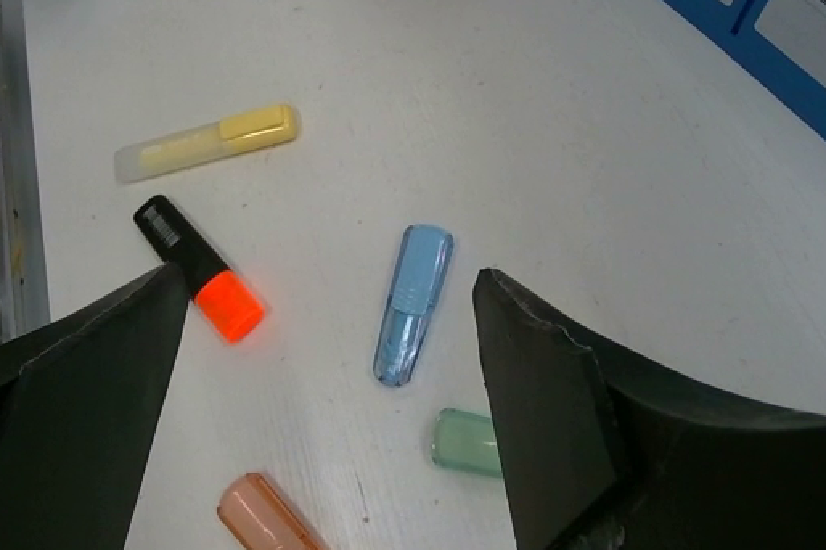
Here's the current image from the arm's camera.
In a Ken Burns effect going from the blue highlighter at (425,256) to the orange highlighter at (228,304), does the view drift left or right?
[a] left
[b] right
[a]
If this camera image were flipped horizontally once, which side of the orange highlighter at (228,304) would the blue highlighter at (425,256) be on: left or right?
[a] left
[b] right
[a]
